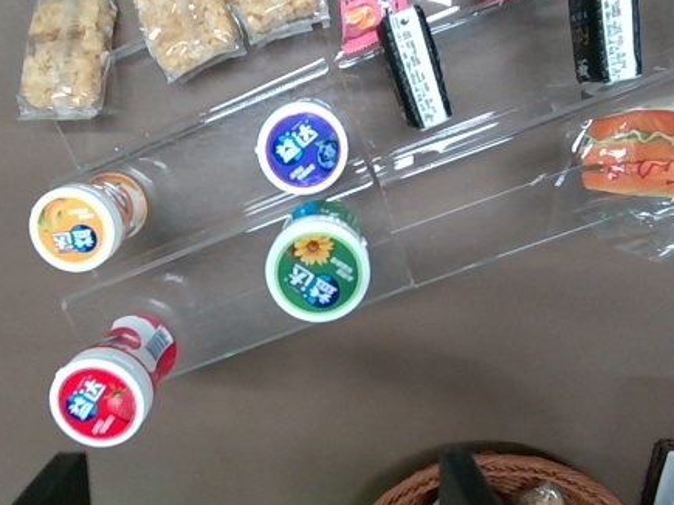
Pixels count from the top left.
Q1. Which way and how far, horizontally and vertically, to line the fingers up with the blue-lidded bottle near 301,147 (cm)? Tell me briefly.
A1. Adjust 0.5 centimetres to the right and 8.9 centimetres up.

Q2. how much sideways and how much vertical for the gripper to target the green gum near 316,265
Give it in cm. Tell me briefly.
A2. Just 1.4 centimetres to the right and 2.6 centimetres up.

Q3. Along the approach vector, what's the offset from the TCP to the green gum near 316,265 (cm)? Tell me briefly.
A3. About 16.0 centimetres.

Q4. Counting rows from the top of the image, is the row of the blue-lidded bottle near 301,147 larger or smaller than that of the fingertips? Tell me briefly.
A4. The row number is smaller for the blue-lidded bottle near 301,147.

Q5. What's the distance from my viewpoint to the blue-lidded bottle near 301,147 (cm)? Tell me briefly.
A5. The blue-lidded bottle near 301,147 sits about 35.8 centimetres away.

